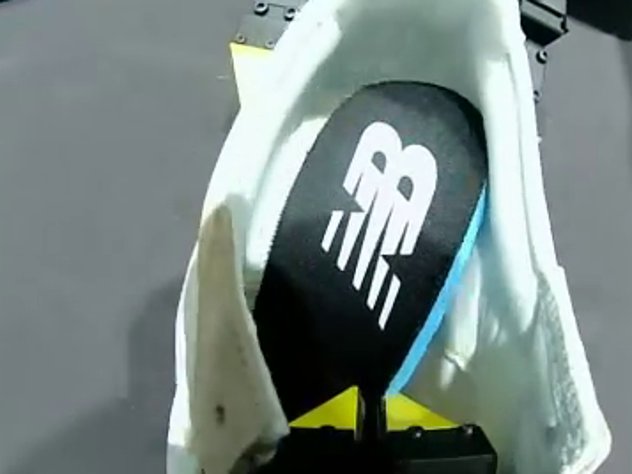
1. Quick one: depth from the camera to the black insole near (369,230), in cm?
10.7 cm.
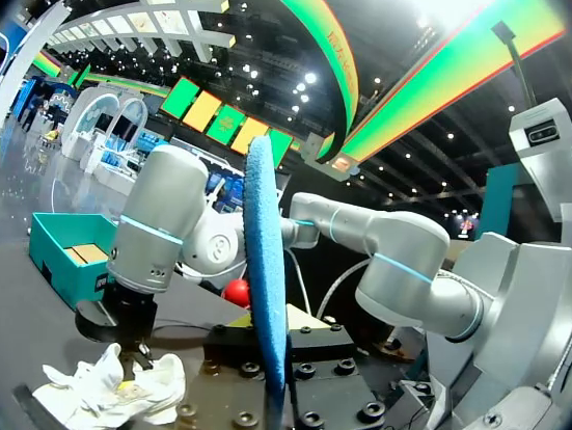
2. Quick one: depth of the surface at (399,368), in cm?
232.7 cm.
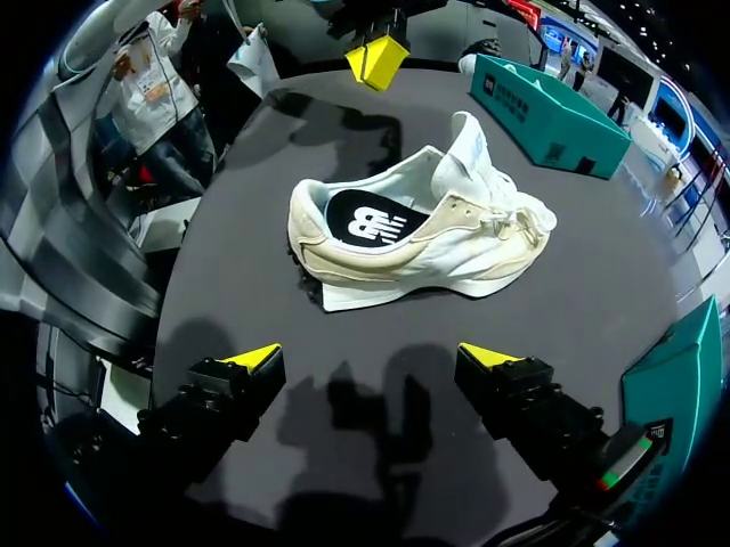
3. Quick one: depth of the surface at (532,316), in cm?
21.9 cm.
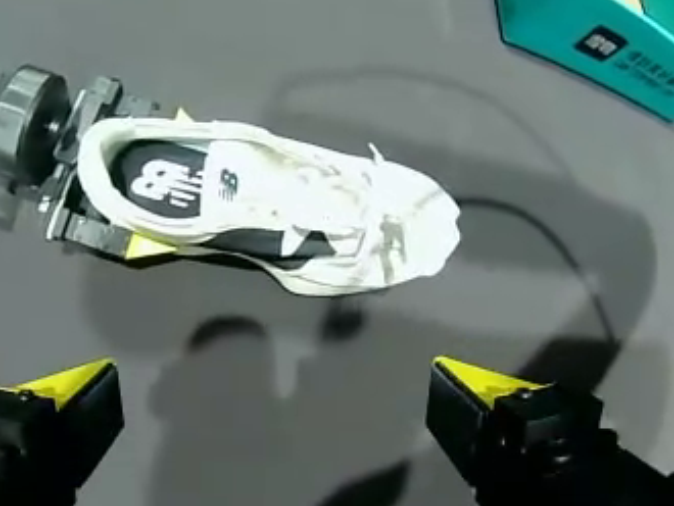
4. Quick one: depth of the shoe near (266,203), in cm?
26.1 cm.
